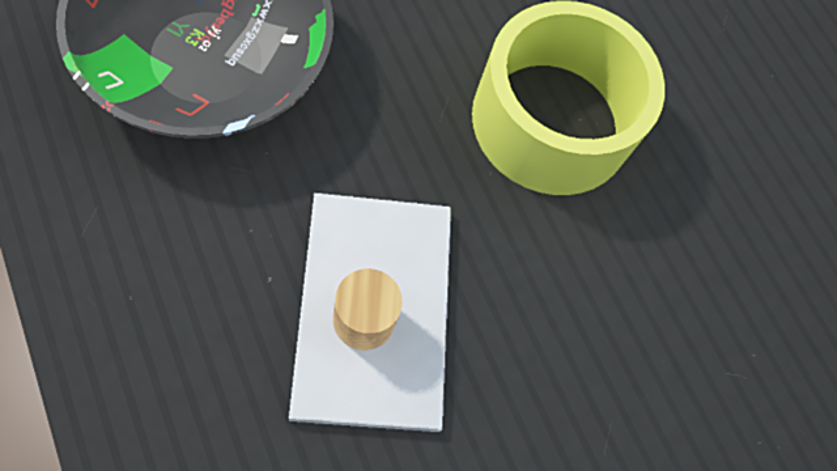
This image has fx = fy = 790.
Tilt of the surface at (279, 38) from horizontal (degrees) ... 34
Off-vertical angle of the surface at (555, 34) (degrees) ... 0
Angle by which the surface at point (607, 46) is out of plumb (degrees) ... 0
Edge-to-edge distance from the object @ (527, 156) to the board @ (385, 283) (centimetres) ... 4
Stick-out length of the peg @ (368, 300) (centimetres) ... 3
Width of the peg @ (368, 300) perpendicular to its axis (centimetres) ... 3
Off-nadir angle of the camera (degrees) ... 23
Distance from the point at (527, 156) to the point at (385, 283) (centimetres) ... 11
